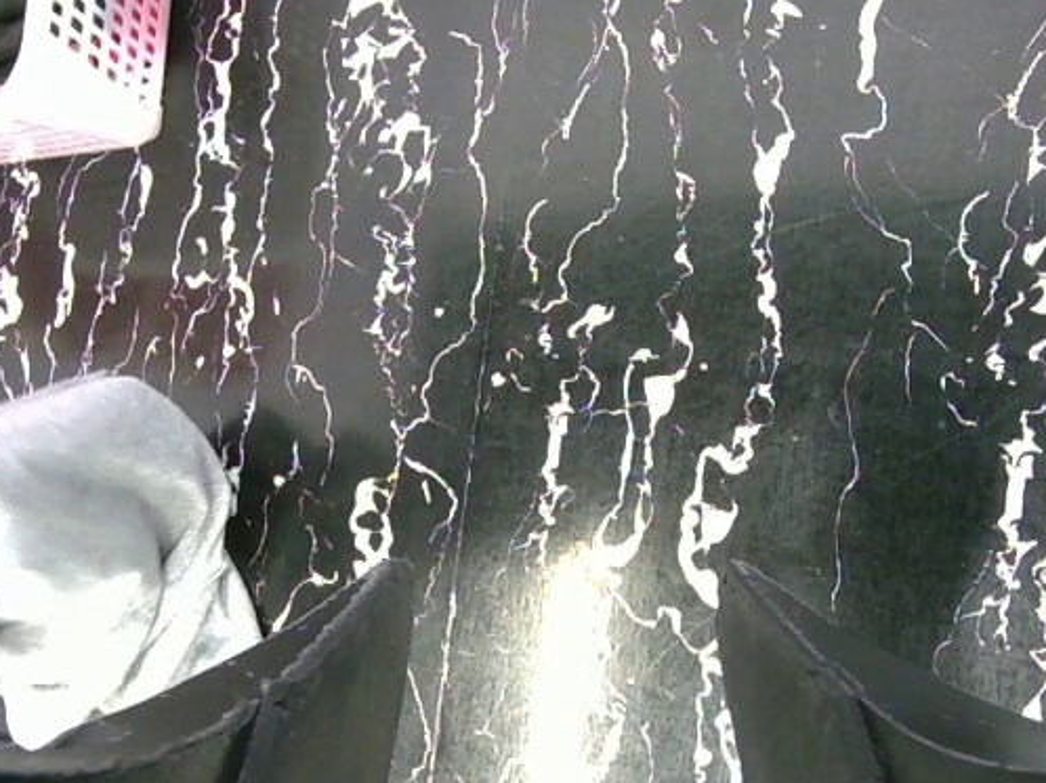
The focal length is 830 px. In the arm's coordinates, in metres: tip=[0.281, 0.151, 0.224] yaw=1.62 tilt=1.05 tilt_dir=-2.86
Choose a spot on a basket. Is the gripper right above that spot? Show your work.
Basket: pixel (80, 93)
Spot straight below the gripper: (755, 581)
Gap right in the image ≈ -0.318 m
Gap up in the image ≈ 0.254 m
Image right, in the arm's axes = (cos(yaw), sin(yaw)) = (cos(1.62), sin(1.62)) = (-0.049, 0.999)
Image up, in the arm's axes = (-sin(yaw), cos(yaw)) = (-0.999, -0.049)
Move = gap right × image right + gap up × image up = -0.318 × (-0.049, 0.999) + 0.254 × (-0.999, -0.049) = (-0.238, -0.330) m
Goal = tip + move = (0.281, 0.151) + (-0.238, -0.330) = (0.043, -0.179) m
Length of the move = √((-0.238)² + (-0.330)²) = 0.407 m
Lined up (within 0.02 m)? 0.407 ≥ 0.02, so no
